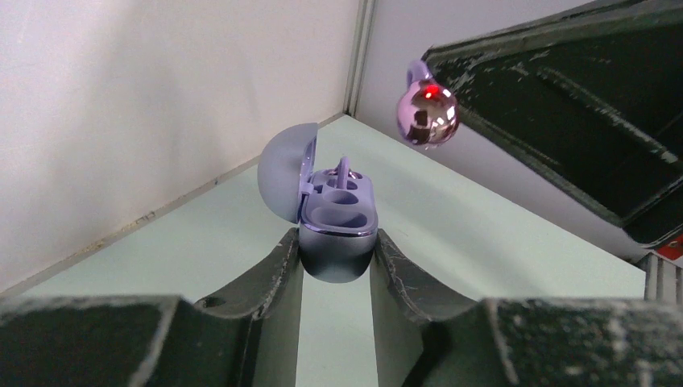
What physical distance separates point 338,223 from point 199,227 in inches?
20.12

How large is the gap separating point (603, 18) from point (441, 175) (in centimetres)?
68.1

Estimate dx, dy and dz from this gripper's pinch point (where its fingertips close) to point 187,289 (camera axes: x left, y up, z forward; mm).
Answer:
(219, -116, 335)

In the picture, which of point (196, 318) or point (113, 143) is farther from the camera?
point (113, 143)

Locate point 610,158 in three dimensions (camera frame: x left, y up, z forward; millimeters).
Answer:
(-84, 11, 108)

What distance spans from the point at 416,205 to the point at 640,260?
45.5 centimetres

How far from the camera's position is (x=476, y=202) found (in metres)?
0.709

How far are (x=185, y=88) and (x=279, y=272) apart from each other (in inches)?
20.31

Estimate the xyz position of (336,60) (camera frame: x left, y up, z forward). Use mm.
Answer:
(18, 304, 793)

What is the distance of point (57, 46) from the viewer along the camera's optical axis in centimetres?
37.4

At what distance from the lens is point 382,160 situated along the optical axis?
30.23 inches

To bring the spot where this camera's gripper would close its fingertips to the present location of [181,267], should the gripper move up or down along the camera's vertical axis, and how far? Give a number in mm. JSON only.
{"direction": "down", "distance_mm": 89}

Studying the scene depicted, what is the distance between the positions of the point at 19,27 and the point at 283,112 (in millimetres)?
436

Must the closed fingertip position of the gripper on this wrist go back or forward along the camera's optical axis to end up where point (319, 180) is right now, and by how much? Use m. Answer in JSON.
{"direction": "back", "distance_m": 0.022}

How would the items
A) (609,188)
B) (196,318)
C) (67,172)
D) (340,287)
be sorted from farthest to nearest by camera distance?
(67,172), (609,188), (340,287), (196,318)

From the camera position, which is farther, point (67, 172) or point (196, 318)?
point (67, 172)

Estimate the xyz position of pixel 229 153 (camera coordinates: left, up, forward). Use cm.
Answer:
(22.0, 7.8, 66.8)

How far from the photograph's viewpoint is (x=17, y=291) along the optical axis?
453 millimetres

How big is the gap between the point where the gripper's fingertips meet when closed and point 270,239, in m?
0.439

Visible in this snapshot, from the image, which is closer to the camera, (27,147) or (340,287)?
(340,287)

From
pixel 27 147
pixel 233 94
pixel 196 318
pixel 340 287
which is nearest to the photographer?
pixel 196 318

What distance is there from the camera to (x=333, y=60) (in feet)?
2.577

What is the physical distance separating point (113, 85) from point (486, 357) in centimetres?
53.2

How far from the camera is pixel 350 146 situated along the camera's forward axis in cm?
79.4

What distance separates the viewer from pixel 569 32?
0.308 feet

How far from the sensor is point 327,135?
32.06 inches

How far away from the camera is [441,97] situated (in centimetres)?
9.7
